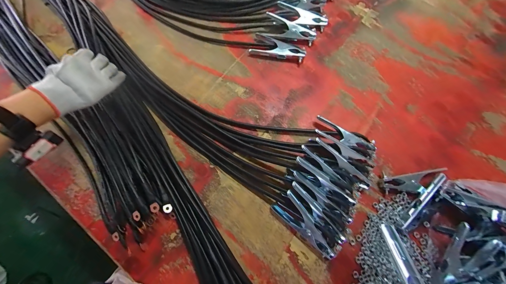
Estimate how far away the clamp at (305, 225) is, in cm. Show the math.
Opposite edges: (281, 204), (327, 259)
Real size ~ 13.2 cm
Size in the image = sqrt((327 - 281)**2 + (259 - 204)**2) = 72 px
Focal length ~ 220 px
Depth = focal length * real size / size in the image = 220 * 13.2 / 72 = 40.3 cm
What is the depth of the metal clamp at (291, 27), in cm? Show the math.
Opposite edges: (267, 15), (316, 32)
Real size ~ 13.4 cm
Size in the image = sqrt((316 - 267)**2 + (32 - 15)**2) = 52 px
Depth = focal length * real size / size in the image = 220 * 13.4 / 52 = 56.7 cm
